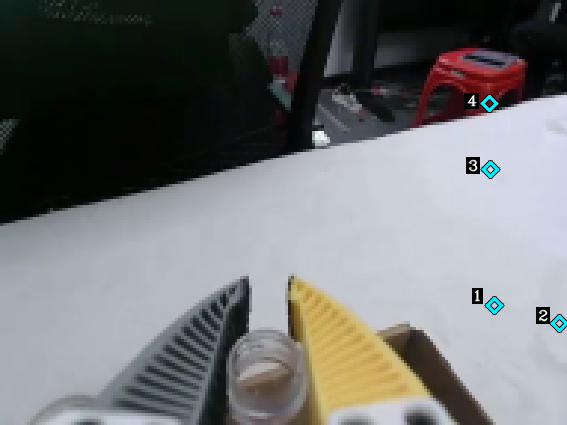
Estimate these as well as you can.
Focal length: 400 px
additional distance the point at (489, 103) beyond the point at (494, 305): 108 centimeters
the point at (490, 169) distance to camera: 37 centimeters
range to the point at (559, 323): 24 centimeters
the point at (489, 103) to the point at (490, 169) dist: 113 centimeters
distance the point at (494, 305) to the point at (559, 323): 4 centimeters
